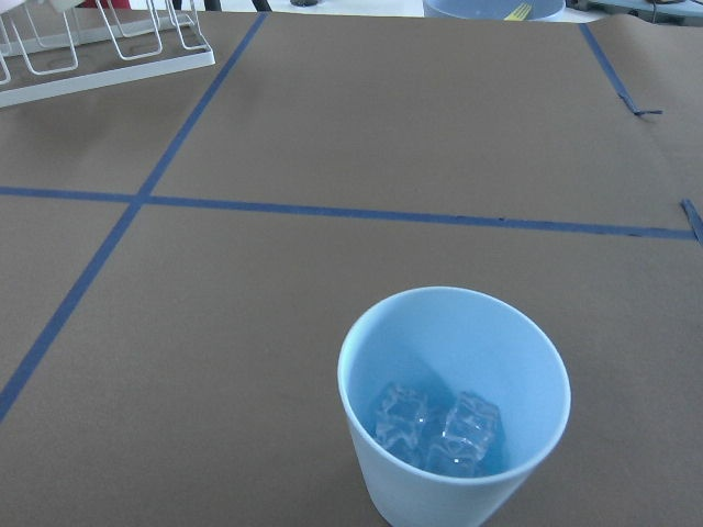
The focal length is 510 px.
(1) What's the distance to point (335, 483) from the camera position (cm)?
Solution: Its depth is about 23.0 cm.
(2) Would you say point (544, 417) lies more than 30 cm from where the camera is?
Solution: No.
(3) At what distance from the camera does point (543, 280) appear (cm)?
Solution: Around 31.9 cm.
